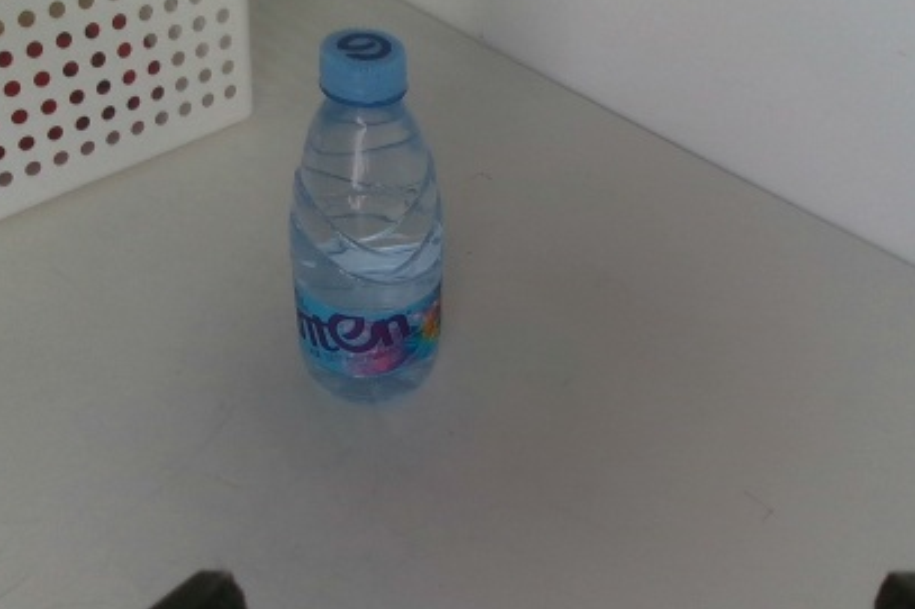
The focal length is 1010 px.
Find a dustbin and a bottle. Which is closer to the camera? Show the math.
Dustbin: pixel (73, 88), depth ≈ 52.3 cm
Bottle: pixel (372, 219), depth ≈ 40.3 cm
Compare the depths: 40.3 < 52.3
Answer: bottle
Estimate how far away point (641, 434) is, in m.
0.473
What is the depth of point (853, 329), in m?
0.540
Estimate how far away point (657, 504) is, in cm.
44.3
